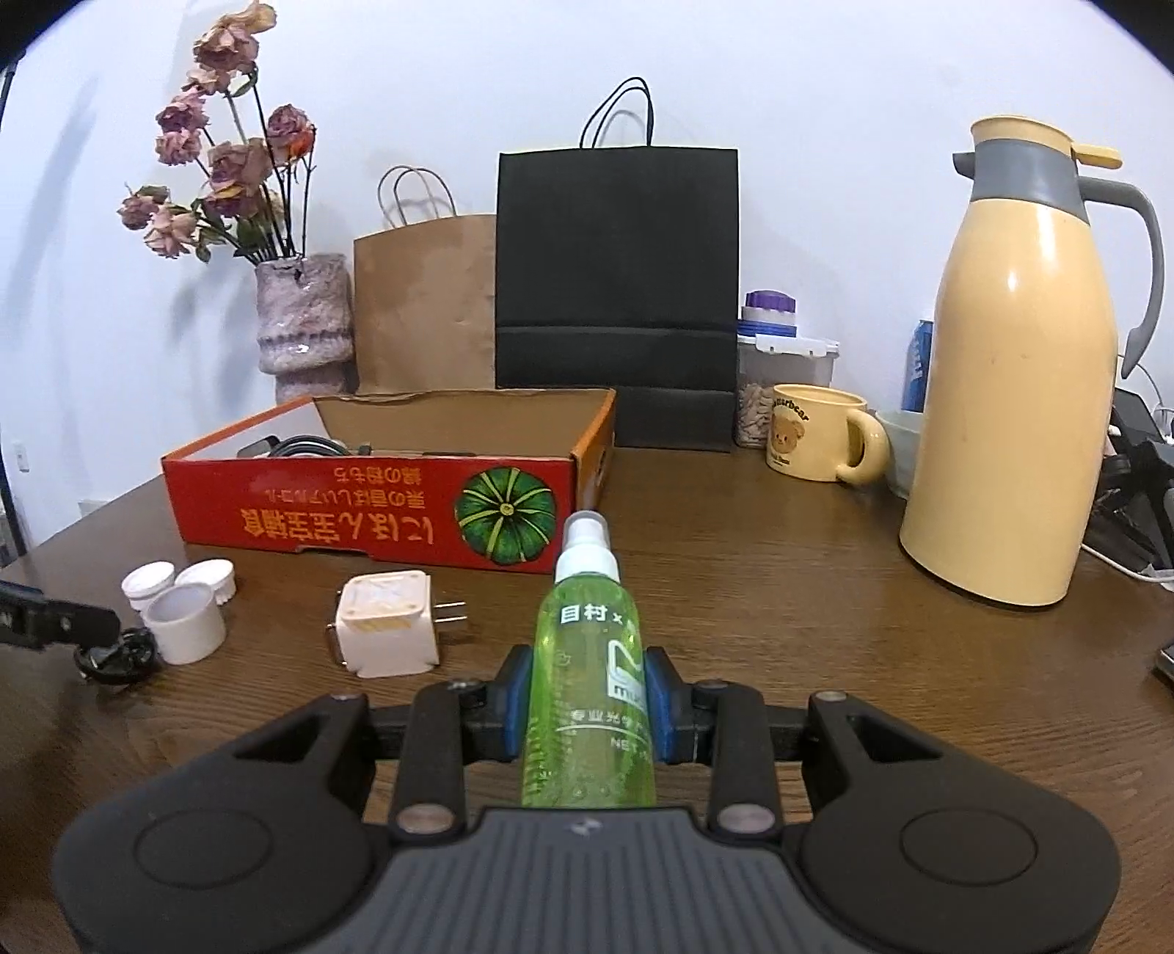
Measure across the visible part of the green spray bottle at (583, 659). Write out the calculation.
True span ≈ 2.7 cm
Opposite edges: (533, 659), (644, 659)
Apparent span = 644 − 533 = 111 px
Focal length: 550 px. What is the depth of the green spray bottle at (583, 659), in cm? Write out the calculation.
Depth = focal length × true span ÷ apparent span = 550 × 2.7 ÷ 111 = 13.4 cm
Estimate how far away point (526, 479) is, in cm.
29.3
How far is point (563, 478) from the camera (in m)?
0.291
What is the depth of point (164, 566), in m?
0.284
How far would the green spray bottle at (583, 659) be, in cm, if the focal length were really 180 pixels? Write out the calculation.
Depth = focal length × true span ÷ apparent span = 180 × 2.7 ÷ 111 = 4.4 cm
